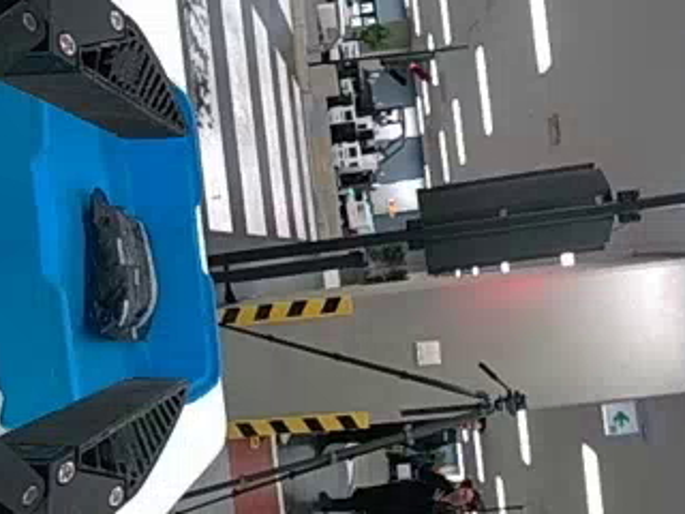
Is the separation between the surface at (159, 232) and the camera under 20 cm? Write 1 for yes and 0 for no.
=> 0
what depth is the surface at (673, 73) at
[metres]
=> 2.58
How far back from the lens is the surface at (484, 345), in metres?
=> 2.44
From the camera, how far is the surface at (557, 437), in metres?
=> 4.55
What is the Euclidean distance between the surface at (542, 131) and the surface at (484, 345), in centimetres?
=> 286
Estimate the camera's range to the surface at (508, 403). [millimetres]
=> 1539
